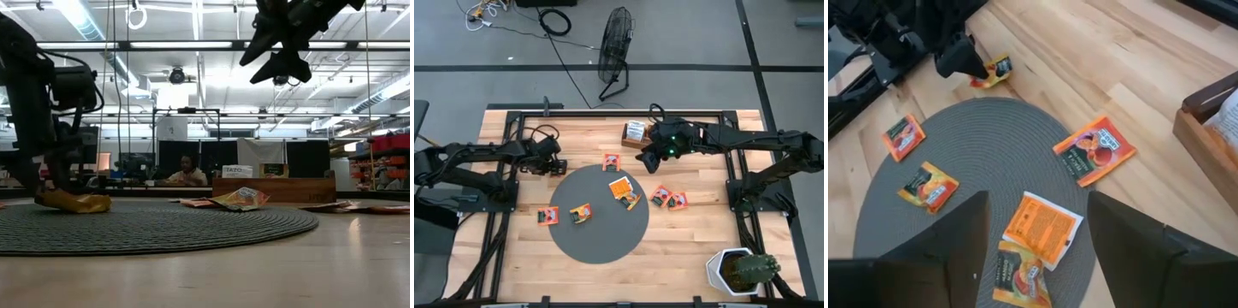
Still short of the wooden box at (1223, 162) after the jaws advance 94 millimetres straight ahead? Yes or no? Yes.
